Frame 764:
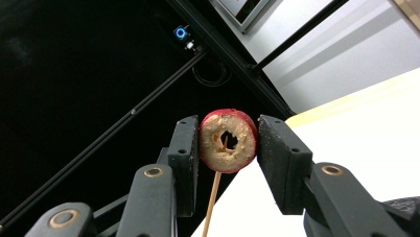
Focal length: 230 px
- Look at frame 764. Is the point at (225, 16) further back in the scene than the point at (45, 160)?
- Yes.
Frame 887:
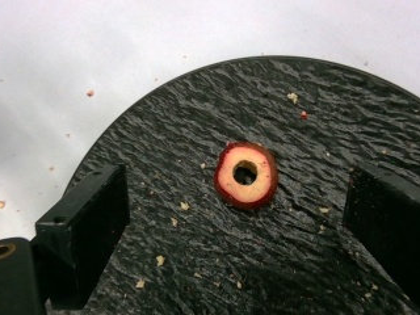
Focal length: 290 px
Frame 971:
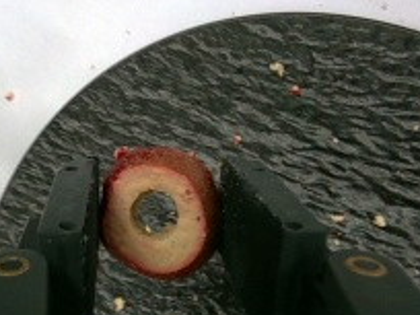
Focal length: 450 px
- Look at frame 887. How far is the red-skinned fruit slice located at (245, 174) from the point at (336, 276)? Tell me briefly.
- They're about 0.059 m apart.
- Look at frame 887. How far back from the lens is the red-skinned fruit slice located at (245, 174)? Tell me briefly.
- It's roughly 0.127 m from the lens.
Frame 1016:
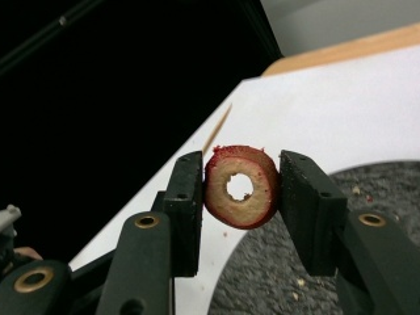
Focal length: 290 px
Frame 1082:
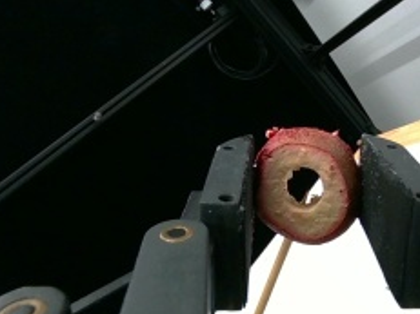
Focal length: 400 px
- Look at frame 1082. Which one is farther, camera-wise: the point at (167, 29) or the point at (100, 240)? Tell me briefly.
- Probably the point at (167, 29).
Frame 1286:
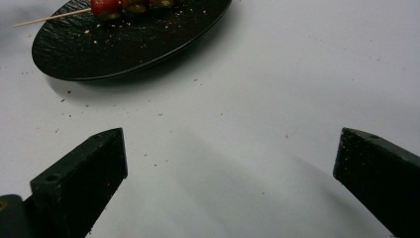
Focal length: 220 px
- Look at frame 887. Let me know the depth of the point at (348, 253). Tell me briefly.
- I'd say 0.124 m.
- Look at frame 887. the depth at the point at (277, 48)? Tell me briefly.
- It's 0.171 m away.
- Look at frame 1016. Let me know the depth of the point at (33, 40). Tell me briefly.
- About 1.060 m from the camera.
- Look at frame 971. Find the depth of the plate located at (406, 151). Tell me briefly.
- Depth: 0.156 m.
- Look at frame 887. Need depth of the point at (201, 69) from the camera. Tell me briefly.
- 0.151 m, roughly.
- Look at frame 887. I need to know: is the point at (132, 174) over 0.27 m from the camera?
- No.
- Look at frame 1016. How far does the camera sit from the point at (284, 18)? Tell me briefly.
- It's about 1.646 m away.
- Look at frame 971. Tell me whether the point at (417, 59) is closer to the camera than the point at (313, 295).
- No.
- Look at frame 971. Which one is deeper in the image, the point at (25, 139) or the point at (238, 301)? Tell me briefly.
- The point at (25, 139), I'd say.
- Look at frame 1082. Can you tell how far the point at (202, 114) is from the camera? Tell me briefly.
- 1.463 m or so.
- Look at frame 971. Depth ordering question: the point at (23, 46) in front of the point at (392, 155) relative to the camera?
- No.
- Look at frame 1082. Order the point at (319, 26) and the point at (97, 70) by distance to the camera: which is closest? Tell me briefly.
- I'd say the point at (97, 70).
